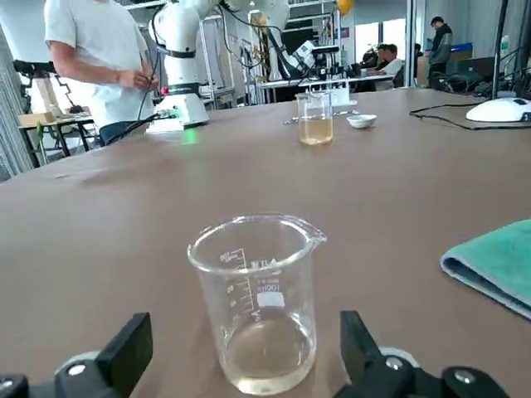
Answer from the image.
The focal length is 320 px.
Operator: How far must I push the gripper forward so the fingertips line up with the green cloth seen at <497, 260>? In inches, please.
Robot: 2.3
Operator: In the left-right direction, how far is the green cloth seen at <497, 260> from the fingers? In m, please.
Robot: right: 0.162
